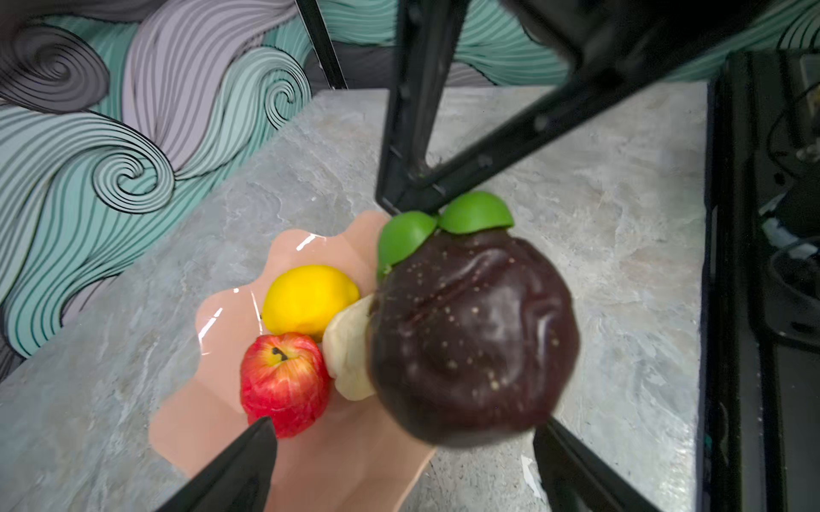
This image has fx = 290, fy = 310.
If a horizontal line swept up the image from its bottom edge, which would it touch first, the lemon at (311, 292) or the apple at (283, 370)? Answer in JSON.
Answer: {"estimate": "the apple"}
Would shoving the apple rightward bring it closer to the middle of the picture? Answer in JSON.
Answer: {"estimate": "yes"}
